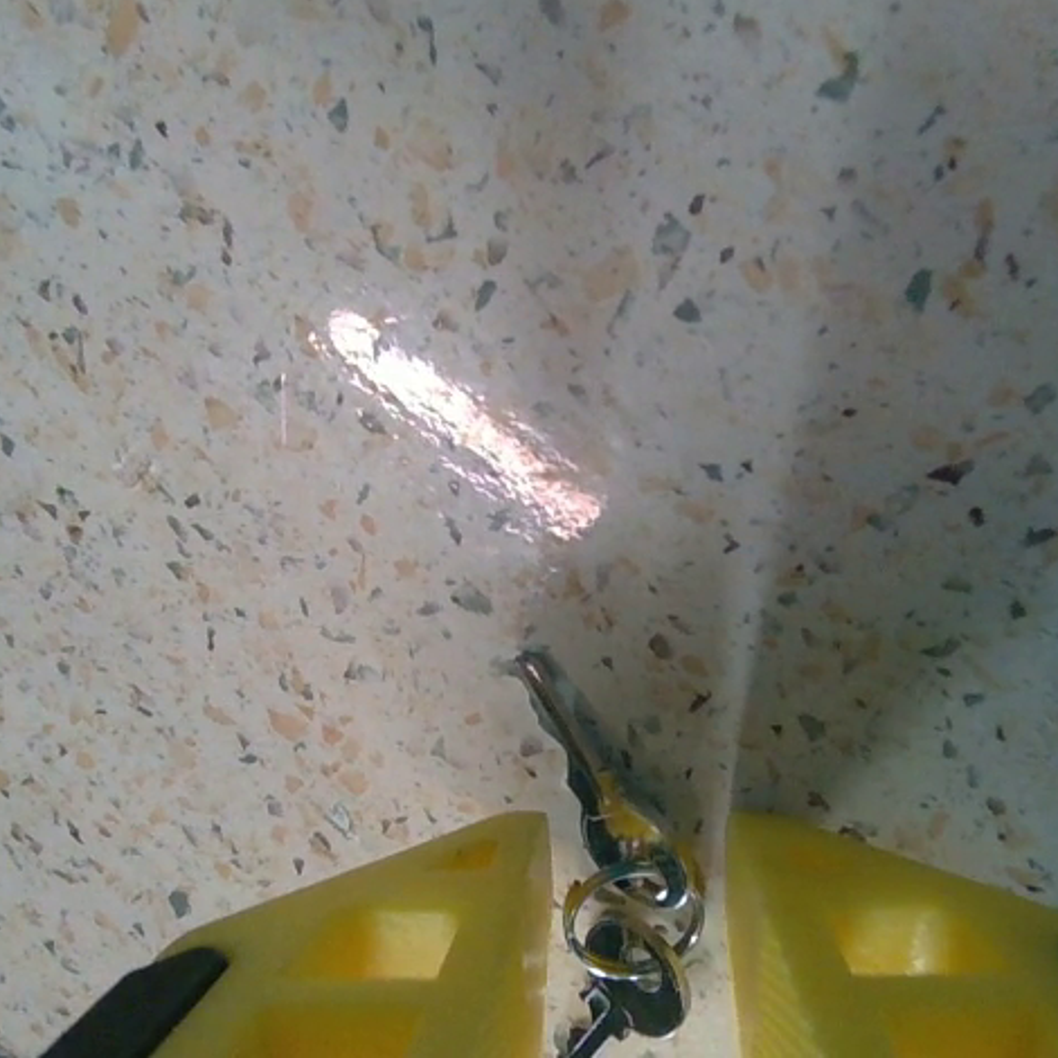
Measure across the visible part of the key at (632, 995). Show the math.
Physical span ~ 1.2 cm
Endpoints: (587, 986), (686, 1006)
Span in pixels = sqrt((686 - 587)**2 + (1006 - 986)**2) = 101 px
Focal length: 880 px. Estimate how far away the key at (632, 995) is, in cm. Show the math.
Depth = focal length * physical span / span in pixels = 880 * 1.2 / 101 = 10.5 cm
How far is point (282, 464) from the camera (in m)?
0.094
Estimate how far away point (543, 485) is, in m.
0.086
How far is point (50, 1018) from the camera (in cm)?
14.4
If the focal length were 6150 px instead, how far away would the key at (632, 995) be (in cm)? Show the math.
Depth = focal length * physical span / span in pixels = 6150 * 1.2 / 101 = 73.1 cm
